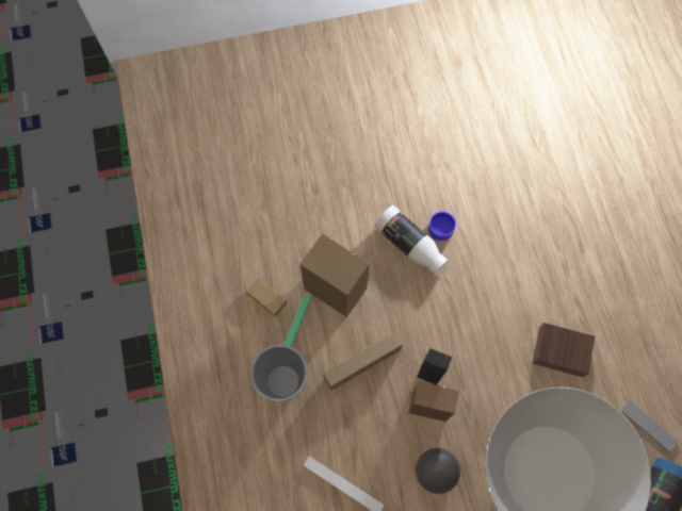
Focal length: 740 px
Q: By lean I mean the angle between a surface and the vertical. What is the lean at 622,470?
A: 25°.
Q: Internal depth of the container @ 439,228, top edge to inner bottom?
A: 1.9 cm.
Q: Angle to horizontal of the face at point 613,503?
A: 64°.
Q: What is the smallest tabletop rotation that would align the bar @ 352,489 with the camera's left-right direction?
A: 32°.
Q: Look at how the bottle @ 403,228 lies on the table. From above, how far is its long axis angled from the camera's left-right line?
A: 45°.
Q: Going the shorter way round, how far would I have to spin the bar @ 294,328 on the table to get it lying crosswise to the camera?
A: 69°.
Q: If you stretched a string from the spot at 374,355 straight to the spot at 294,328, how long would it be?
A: 13.2 cm.
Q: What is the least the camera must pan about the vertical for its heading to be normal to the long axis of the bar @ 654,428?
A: 43°.
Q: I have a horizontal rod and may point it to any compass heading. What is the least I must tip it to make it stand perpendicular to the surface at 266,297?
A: 89°.
